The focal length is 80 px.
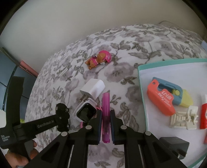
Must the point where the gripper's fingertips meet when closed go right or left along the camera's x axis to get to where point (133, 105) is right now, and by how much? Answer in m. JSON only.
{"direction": "right", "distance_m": 0.056}

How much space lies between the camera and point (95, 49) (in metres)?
0.277

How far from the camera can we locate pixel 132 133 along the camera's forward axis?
0.224 feet

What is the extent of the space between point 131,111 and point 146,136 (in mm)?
84

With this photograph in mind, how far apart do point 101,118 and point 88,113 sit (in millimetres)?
59

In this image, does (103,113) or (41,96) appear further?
(41,96)

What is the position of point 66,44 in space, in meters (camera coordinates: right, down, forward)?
(-0.299, -0.361, 0.493)

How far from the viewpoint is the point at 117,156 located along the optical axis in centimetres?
11.5

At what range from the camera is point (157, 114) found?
0.388 feet

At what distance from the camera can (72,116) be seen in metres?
0.197

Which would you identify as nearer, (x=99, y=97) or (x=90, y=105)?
(x=90, y=105)

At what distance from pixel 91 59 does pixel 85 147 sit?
0.723 ft

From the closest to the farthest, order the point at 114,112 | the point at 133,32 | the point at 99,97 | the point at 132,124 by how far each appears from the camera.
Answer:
the point at 114,112
the point at 132,124
the point at 99,97
the point at 133,32

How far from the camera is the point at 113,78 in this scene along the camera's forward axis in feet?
0.628

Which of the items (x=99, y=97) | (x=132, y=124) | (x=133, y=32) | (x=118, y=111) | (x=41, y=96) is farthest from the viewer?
(x=41, y=96)

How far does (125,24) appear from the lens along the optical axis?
0.953 feet

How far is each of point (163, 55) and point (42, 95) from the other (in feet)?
1.770

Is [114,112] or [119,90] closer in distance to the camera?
[114,112]

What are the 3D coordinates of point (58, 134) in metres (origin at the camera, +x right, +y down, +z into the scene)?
(-0.148, 0.137, 0.192)

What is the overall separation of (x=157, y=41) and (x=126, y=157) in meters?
0.292

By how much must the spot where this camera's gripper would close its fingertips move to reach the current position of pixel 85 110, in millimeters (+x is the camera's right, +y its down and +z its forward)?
(-38, 0, 18)

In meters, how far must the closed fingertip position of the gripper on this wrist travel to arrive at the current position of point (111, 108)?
0.036

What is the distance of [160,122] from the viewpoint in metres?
0.109

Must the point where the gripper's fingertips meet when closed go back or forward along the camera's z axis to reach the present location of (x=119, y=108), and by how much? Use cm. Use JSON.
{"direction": "forward", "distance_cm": 2.7}

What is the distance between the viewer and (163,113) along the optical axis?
11.2 centimetres

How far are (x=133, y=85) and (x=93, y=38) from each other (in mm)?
326

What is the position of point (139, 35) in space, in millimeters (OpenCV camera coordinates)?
(128, -202, 217)
